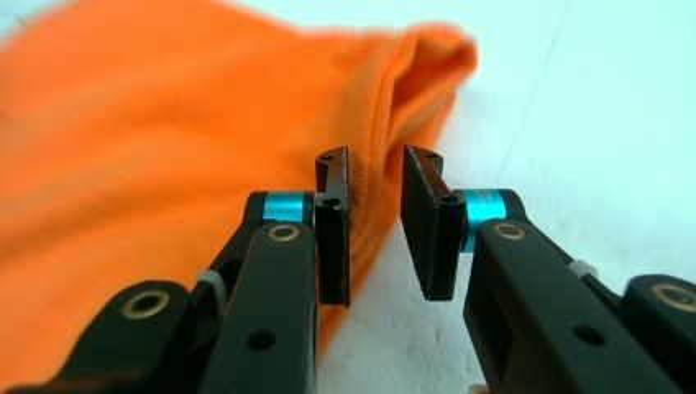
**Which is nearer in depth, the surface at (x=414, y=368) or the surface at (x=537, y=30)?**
The surface at (x=414, y=368).

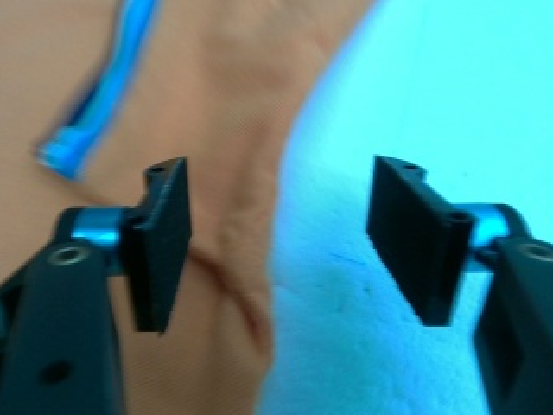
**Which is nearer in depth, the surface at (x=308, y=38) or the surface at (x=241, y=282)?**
The surface at (x=241, y=282).

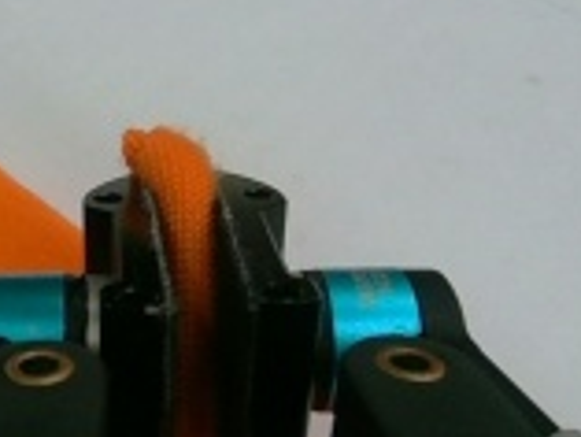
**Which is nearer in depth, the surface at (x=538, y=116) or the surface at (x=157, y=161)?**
The surface at (x=157, y=161).

